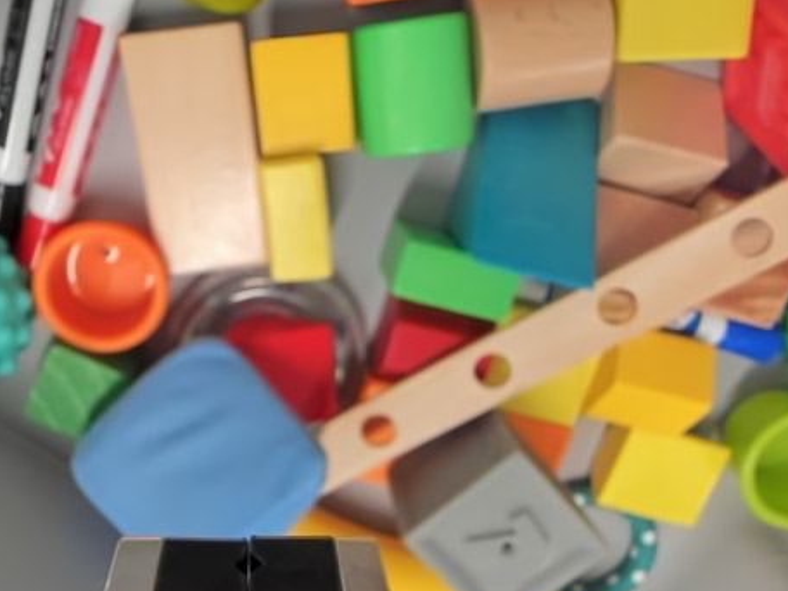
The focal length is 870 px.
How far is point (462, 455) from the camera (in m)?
0.338
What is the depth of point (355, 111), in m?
0.331
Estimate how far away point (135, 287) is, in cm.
36.3
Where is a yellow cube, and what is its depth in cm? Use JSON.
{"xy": [301, 71], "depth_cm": 31.3}
